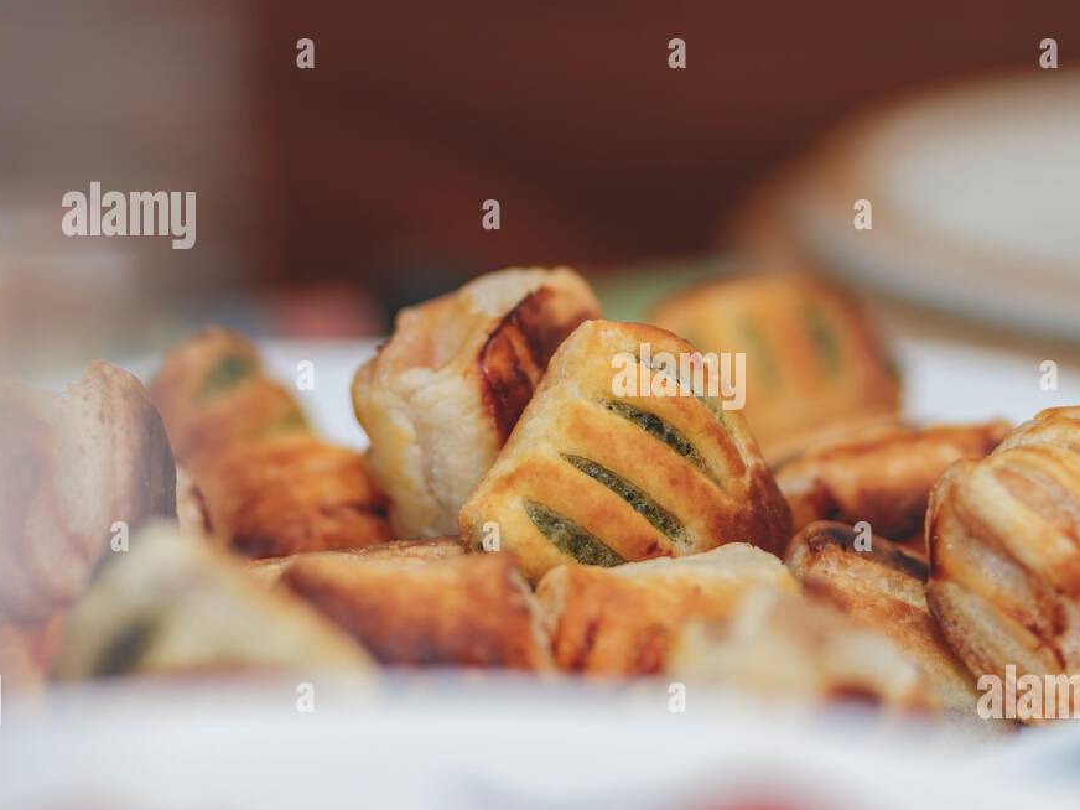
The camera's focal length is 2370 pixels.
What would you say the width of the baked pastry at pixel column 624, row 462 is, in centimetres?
4.7 centimetres.
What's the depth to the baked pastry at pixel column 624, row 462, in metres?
0.406 metres.
